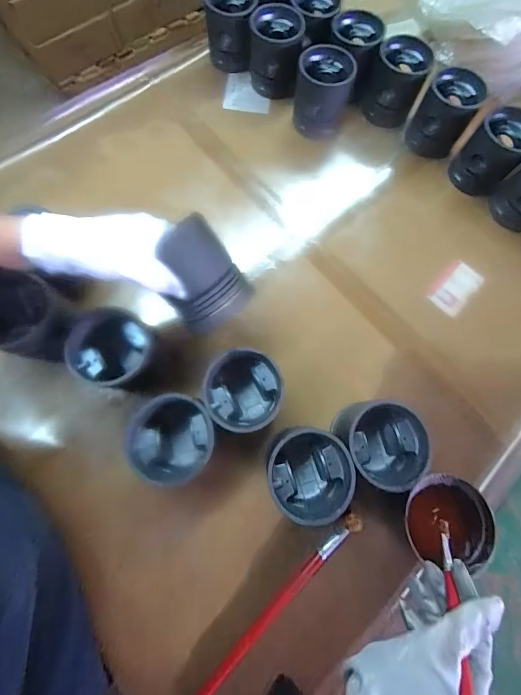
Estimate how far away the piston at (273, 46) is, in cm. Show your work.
Endpoints: (278, 3), (276, 100)
True size ≈ 17.6 cm
Size in pixels = sqrt((278 - 276)^2 + (100 - 3)^2) = 97 px
Focal length ≈ 350 px
Distance = focal length * true size / size in pixels = 350 * 17.6 / 97 = 63.5 cm
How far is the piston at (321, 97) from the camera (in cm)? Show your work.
Endpoints: (329, 44), (316, 138)
True size ≈ 16.6 cm
Size in pixels = sqrt((329 - 316)^2 + (138 - 44)^2) = 95 px
Distance = focal length * true size / size in pixels = 350 * 16.6 / 95 = 61.2 cm
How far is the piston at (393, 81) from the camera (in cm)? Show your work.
Endpoints: (415, 36), (373, 125)
True size ≈ 17.4 cm
Size in pixels = sqrt((415 - 373)^2 + (125 - 36)^2) = 98 px
Distance = focal length * true size / size in pixels = 350 * 17.4 / 98 = 62.1 cm
